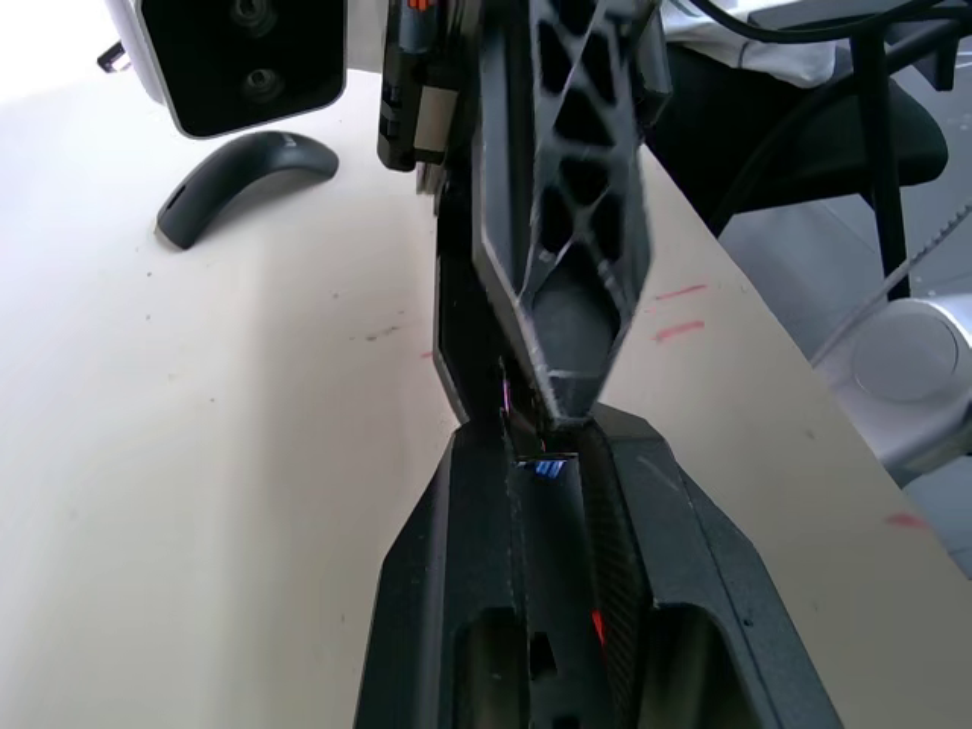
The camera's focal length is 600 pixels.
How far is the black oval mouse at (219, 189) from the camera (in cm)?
34.6
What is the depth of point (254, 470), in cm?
22.6
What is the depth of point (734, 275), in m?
0.25
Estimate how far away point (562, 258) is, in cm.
8.2
